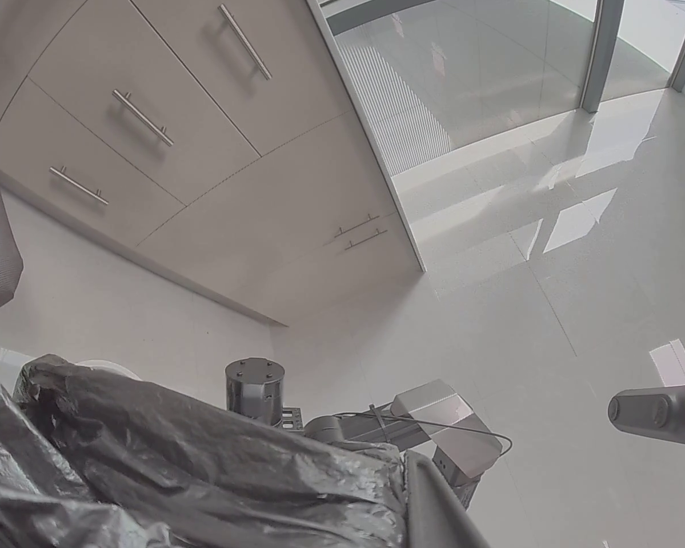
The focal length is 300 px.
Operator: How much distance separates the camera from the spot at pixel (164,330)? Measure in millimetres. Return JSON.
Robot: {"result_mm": 862}
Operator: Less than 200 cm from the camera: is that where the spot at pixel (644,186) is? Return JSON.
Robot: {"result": true}
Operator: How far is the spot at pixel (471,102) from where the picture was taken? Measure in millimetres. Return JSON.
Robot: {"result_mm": 1170}
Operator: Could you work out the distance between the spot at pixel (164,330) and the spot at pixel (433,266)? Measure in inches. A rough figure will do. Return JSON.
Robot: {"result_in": 40}
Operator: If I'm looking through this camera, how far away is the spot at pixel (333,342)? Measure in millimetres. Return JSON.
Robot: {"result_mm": 1262}
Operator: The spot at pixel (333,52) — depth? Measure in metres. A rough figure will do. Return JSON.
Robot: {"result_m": 0.46}
